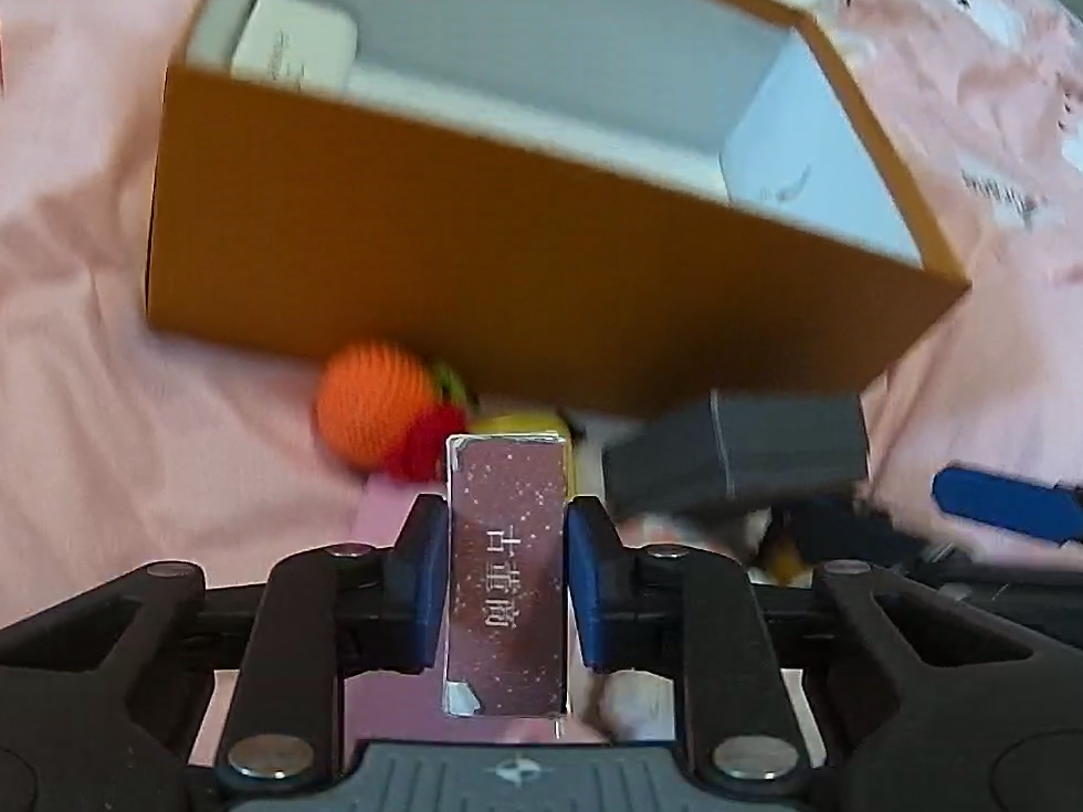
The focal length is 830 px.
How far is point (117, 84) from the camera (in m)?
0.31
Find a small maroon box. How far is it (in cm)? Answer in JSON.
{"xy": [506, 576], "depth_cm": 14.3}
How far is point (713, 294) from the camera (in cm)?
28.2
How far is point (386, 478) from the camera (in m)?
0.27
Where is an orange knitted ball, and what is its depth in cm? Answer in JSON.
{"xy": [363, 411], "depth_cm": 26.7}
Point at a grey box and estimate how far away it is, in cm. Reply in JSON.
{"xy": [734, 453], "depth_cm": 26.1}
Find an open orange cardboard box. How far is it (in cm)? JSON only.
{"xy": [545, 243], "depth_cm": 26.0}
